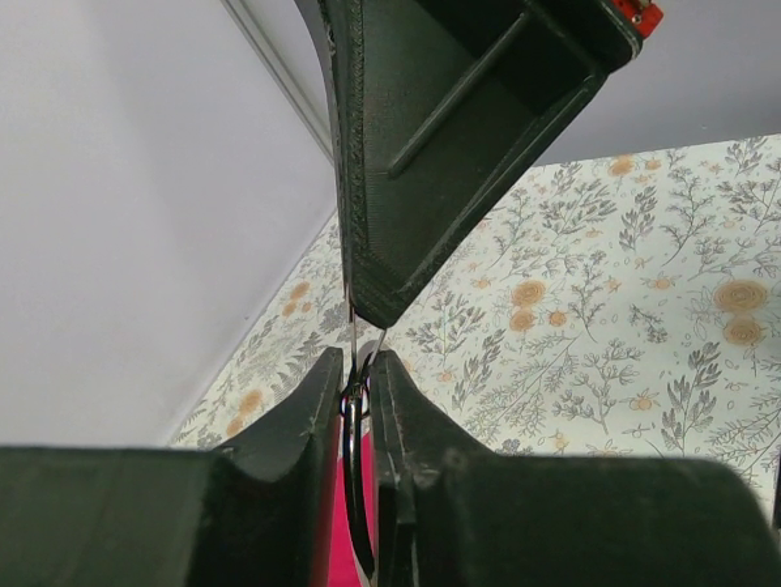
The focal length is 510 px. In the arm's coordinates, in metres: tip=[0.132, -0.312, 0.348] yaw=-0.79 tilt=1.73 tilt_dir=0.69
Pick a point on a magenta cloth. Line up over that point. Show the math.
Magenta cloth: pixel (344, 583)
Going straight down, the gripper lands: below the picture
Gap right in the picture ≈ -0.195 m
Gap up in the picture ≈ 0.082 m
Picture right, in the arm's axes = (cos(yaw), sin(yaw)) = (cos(-0.79), sin(-0.79)) = (0.704, -0.710)
Picture up, in the arm's axes = (-sin(yaw), cos(yaw)) = (0.710, 0.704)
Move = gap right × picture right + gap up × picture up = -0.195 × (0.704, -0.710) + 0.082 × (0.710, 0.704) = (-0.079, 0.196) m
Target = tip + move = (0.132, -0.312) + (-0.079, 0.196) = (0.053, -0.116) m
Distance to move = √((-0.079)² + 0.196²) = 0.211 m
Lined up to begin with (within 0.02 m)? 0.211 ≥ 0.02, so no
